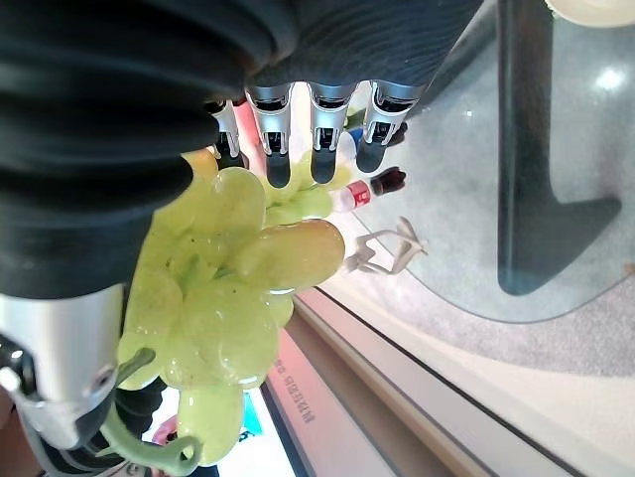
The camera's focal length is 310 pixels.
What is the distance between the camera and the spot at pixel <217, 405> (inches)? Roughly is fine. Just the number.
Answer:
5
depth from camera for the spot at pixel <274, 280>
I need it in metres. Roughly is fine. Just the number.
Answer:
0.09
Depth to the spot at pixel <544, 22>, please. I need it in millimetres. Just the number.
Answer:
378
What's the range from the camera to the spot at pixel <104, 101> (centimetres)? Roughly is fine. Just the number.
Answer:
4
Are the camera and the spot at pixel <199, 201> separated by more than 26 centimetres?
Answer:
No
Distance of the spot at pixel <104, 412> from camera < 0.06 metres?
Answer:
No
